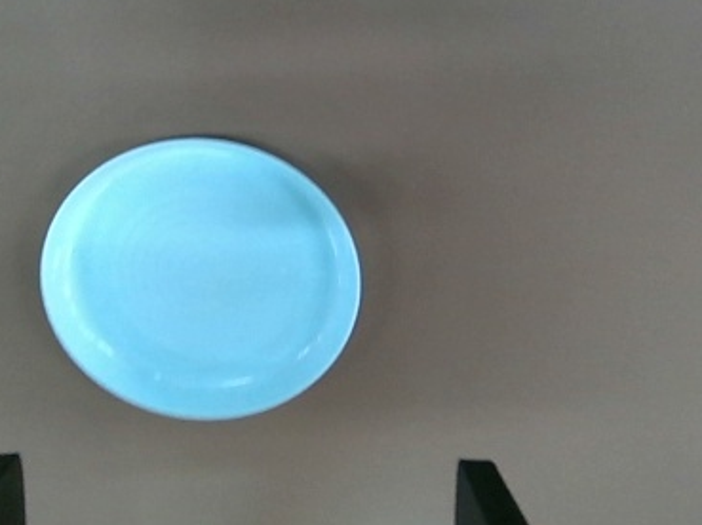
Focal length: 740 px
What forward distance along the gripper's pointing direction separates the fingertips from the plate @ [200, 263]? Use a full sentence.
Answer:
The fingertips would come level with the plate @ [200, 263] after a forward move of 27.7 centimetres.
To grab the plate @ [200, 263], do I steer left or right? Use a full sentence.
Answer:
The plate @ [200, 263] is positioned to the gripper's left.
